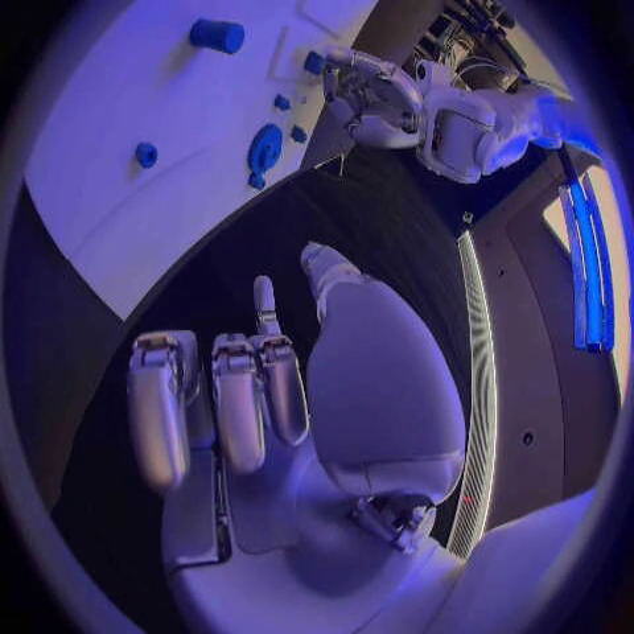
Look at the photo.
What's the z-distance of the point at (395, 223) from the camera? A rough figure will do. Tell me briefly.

About 121 cm.

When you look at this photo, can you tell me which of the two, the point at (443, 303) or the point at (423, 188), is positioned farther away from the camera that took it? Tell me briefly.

The point at (423, 188), it's more distant.

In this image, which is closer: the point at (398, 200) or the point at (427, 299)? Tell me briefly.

The point at (427, 299) is in front.

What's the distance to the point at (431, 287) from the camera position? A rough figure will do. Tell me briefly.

The point at (431, 287) sits about 117 cm away.

